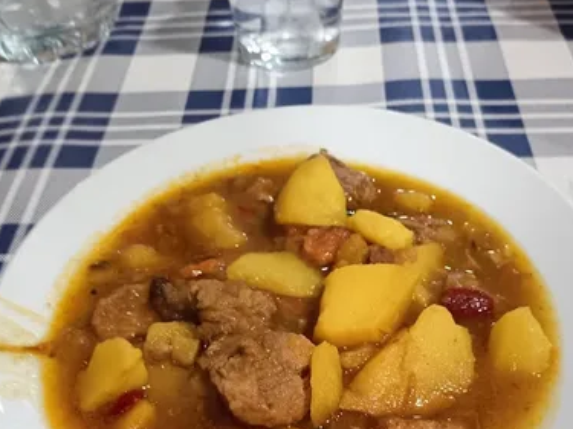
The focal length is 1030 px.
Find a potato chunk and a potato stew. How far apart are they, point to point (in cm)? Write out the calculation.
Potato chunk: at (416, 370), depth: about 35.8 cm
Potato stew: at (301, 358), depth: about 36.2 cm
Offset across the image: about 4.0 cm
Depth offset = 36.2 - 35.8 = 0.4 cm
Straight-line distance = sqrt(offset across the image^2 + depth offset^2) = sqrt(4.0^2 + 0.4^2) = 4.0 cm
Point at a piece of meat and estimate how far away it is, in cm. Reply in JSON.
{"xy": [262, 376], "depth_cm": 35.0}
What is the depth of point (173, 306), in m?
0.387
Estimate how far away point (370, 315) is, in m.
0.371
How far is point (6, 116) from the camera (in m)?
0.533
